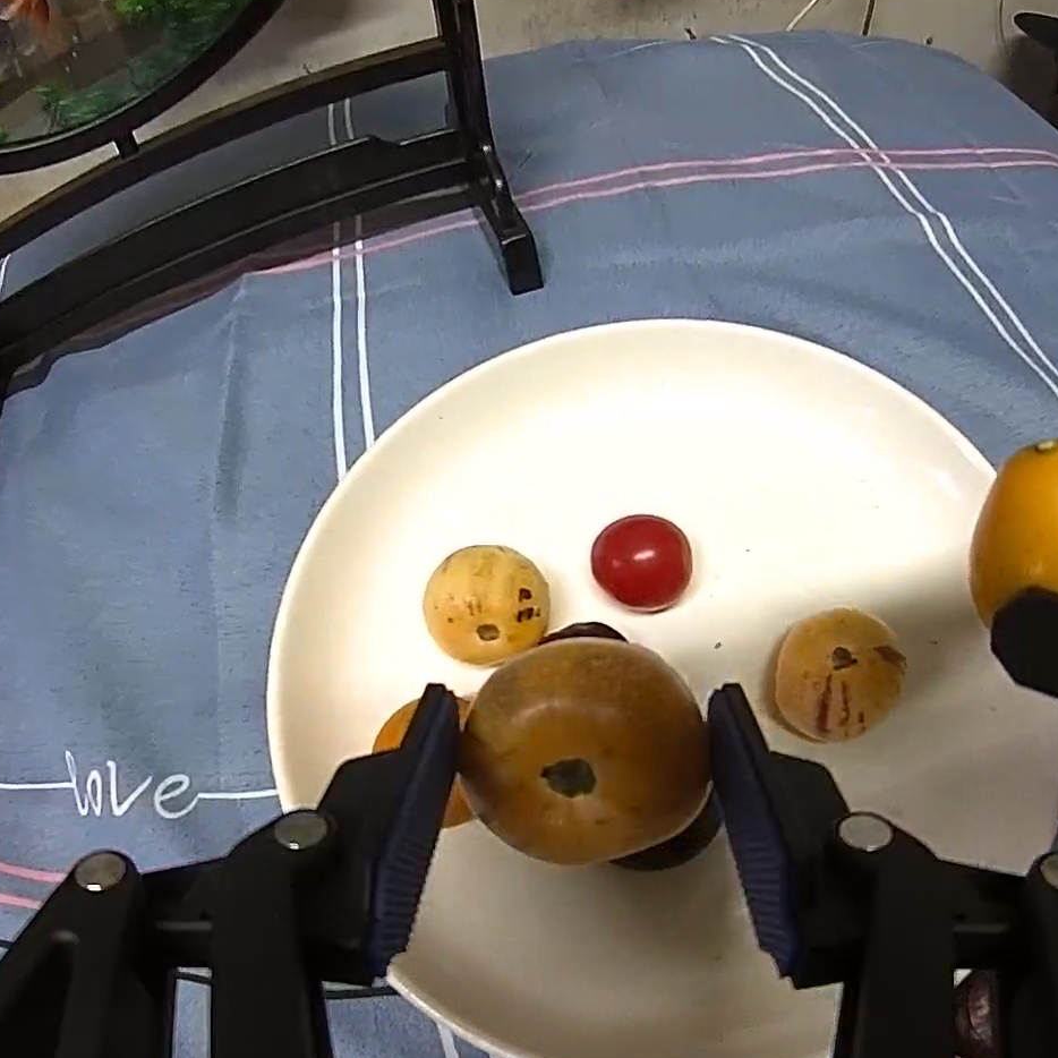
- If the two objects were actually the same size, which would look bigger in the image, the red cherry-like fruit @ (x=640, y=563) or the dark stem pit @ (x=581, y=767)?
A. the red cherry-like fruit B. the dark stem pit
- B
- Which of the dark stem pit @ (x=581, y=767) or the red cherry-like fruit @ (x=640, y=563) could the wrist camera touch with a shorter straight move?
A. the dark stem pit B. the red cherry-like fruit
- A
